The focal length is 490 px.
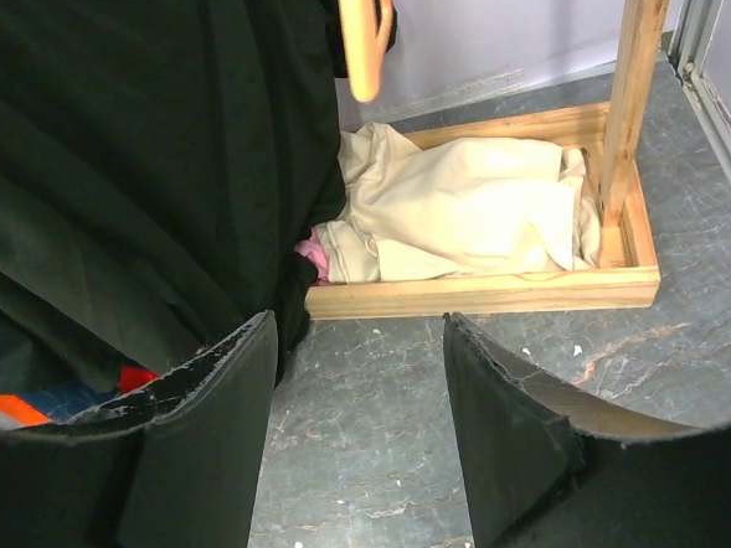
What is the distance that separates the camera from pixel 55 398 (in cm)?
36.5

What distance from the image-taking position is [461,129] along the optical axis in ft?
1.957

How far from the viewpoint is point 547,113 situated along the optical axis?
1.855 ft

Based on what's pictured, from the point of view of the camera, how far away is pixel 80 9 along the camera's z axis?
274 millimetres

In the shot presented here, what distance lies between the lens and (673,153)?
21.50 inches

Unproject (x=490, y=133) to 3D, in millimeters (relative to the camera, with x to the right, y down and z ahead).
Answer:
(152, -170, 585)

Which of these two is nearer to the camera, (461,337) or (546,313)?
(461,337)

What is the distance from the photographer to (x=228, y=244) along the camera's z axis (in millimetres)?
435

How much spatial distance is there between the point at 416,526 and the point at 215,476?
402 millimetres

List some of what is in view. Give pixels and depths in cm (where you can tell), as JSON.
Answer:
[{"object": "cream cloth", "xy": [464, 210], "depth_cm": 49.7}, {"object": "bare pinkish hanger", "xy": [363, 36]}]

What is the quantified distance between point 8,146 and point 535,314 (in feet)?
1.485

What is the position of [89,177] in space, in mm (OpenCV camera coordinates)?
(-162, -57, 282)

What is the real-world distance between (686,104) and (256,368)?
2.143ft

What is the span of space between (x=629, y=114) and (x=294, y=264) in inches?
13.75

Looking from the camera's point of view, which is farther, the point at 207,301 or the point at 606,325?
the point at 606,325

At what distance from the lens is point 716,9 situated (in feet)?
1.882

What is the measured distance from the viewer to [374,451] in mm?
479

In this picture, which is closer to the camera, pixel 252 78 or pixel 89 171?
pixel 89 171
